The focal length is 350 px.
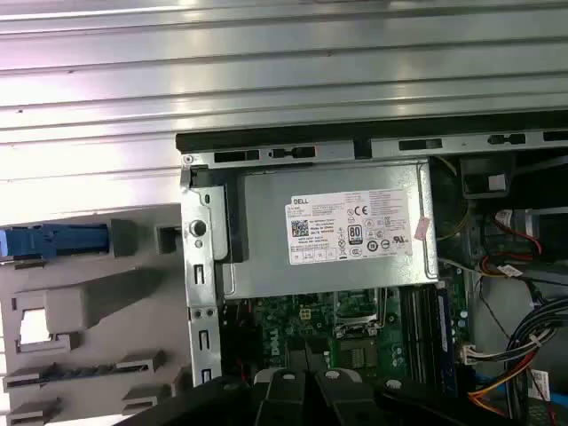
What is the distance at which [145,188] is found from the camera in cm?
37.8

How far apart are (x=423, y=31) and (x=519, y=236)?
9.73 inches

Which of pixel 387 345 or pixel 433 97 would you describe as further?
pixel 433 97

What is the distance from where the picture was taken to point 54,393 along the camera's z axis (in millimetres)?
358

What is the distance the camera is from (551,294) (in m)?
0.320

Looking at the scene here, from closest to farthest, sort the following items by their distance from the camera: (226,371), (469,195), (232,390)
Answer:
(232,390) → (226,371) → (469,195)

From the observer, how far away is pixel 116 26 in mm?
386

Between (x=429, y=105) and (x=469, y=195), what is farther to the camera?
(x=429, y=105)

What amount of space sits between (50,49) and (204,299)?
1.185ft

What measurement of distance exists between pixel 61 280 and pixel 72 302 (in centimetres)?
16.4

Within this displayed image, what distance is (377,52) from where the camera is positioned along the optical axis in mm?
390

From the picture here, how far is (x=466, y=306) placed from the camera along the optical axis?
36.3 cm

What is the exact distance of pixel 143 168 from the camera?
14.93 inches

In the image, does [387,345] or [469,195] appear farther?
[387,345]

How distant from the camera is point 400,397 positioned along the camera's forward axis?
10.8 centimetres

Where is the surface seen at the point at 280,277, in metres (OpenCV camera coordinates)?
(-0.001, 0.037, 0.219)

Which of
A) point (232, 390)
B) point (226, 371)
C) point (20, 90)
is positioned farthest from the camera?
point (20, 90)

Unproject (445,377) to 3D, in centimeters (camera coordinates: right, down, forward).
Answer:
(16.0, 15.8, 34.3)

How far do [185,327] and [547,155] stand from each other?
0.357 m

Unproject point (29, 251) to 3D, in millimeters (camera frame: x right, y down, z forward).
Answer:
(-161, 22, 223)

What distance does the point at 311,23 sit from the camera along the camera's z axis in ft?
1.279

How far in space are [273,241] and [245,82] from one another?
0.774 feet

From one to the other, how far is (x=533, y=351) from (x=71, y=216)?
468 mm
